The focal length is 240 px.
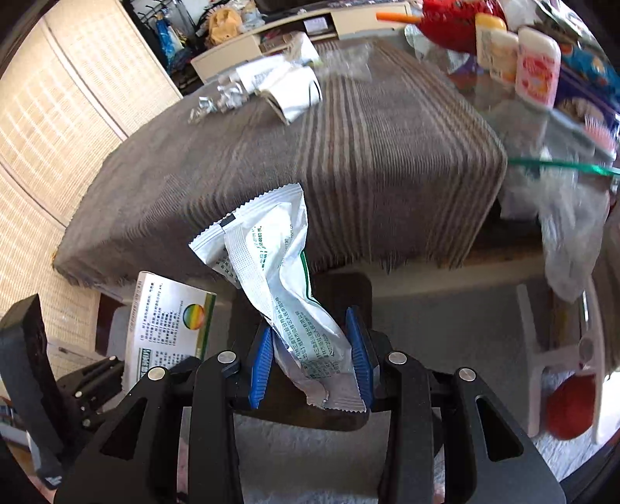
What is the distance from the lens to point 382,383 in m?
0.067

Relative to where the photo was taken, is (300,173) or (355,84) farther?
(355,84)

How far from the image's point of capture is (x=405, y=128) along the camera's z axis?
6.49 inches

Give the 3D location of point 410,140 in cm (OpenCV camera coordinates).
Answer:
(7.8, -8.8, 15.7)

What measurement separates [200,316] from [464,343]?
0.468 m

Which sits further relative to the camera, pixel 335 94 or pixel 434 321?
pixel 434 321

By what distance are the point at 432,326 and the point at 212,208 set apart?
1.449 feet

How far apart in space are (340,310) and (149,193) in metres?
0.286

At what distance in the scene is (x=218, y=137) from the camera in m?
0.257

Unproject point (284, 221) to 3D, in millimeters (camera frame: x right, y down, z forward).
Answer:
(-12, -17, 118)

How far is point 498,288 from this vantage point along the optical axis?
396 mm

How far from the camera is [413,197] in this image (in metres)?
0.173

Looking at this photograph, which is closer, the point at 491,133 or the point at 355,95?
the point at 491,133

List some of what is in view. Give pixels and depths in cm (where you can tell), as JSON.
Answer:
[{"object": "bottles", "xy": [537, 72]}, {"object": "dark bin", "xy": [337, 291], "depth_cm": 29.2}]

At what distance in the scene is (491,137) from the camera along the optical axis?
0.434 feet

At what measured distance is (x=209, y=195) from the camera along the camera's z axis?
197 millimetres

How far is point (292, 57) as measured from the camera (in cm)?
26.8

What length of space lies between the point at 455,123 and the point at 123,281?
0.582 meters
